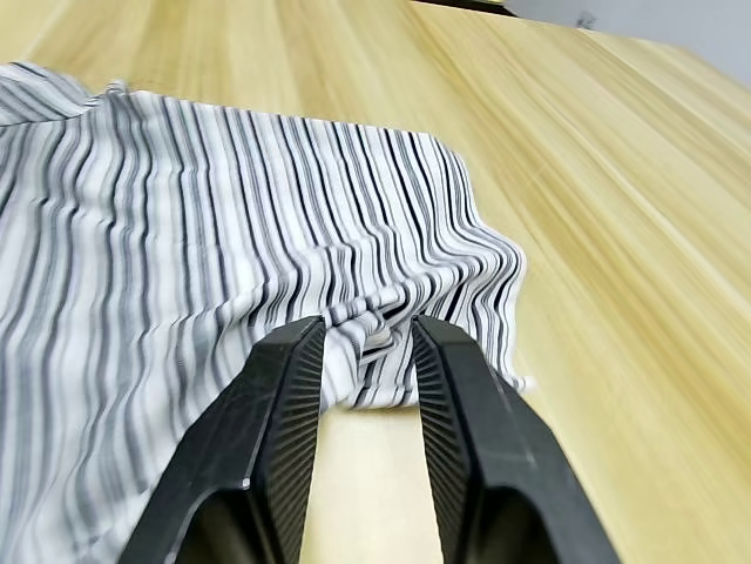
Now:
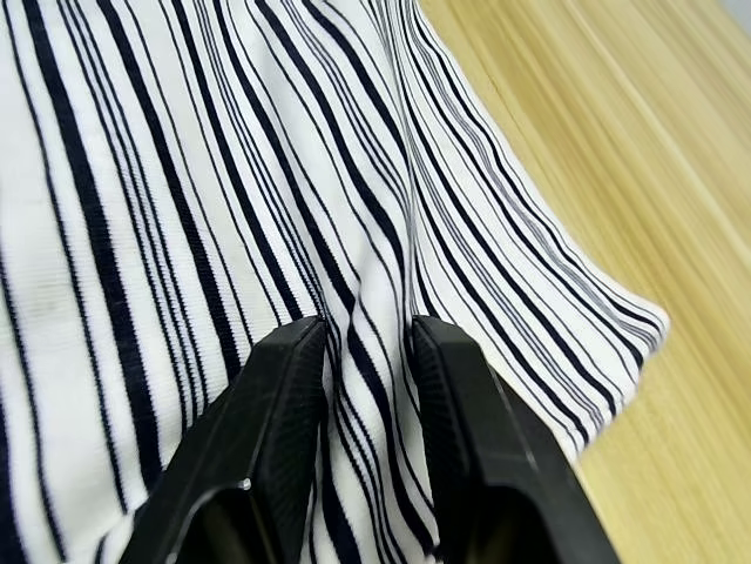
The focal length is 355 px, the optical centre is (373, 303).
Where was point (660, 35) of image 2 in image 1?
[686, 149]
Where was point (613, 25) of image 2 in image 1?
[636, 152]
